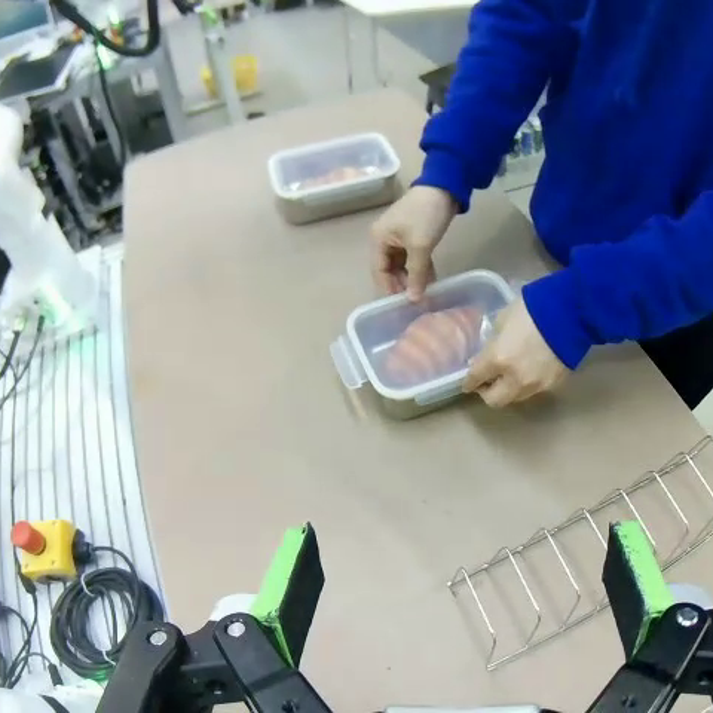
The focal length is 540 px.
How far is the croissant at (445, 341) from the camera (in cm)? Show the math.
Real size ≈ 11.4 cm
Edges: (385, 361), (479, 330)
Size in pixels = √((479 - 385)² + (361 - 330)²) = 99 px
Depth = focal length · real size / size in pixels = 540 · 11.4 / 99 = 62.2 cm
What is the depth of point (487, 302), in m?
0.626
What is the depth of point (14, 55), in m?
2.110
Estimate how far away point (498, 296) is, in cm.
61.5
